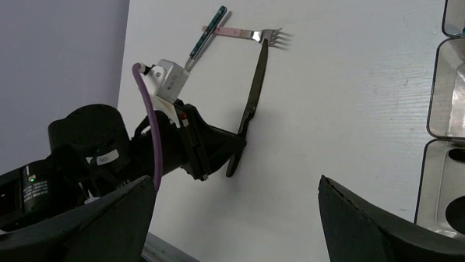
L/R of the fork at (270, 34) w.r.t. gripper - right
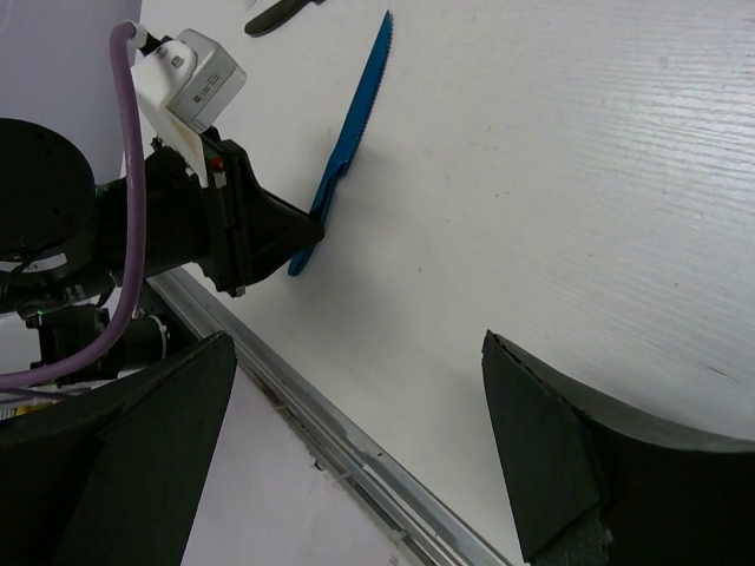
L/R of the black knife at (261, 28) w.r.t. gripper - left
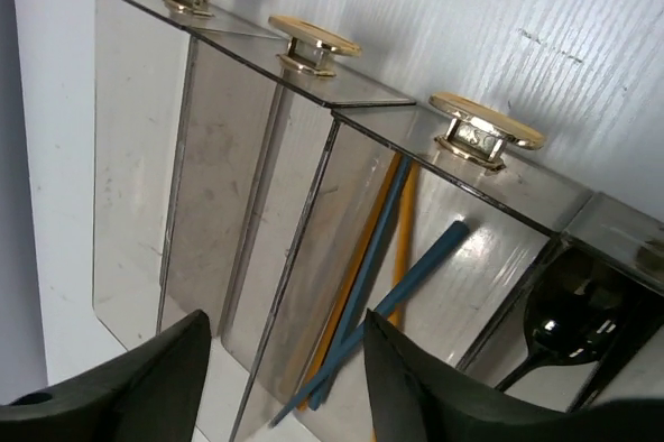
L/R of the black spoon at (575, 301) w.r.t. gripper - right
